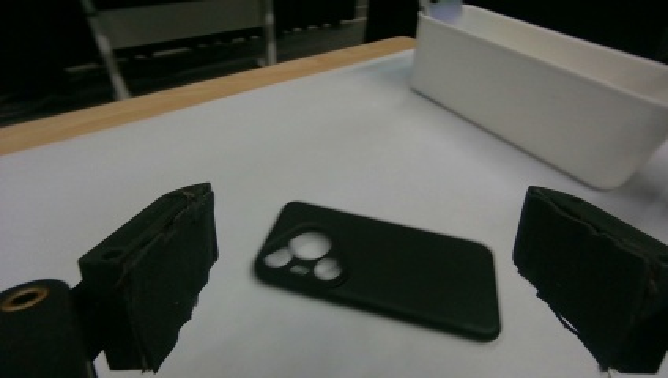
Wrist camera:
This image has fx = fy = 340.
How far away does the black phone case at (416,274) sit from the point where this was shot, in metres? 0.232 metres.
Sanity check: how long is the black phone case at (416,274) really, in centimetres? 16.0 centimetres.
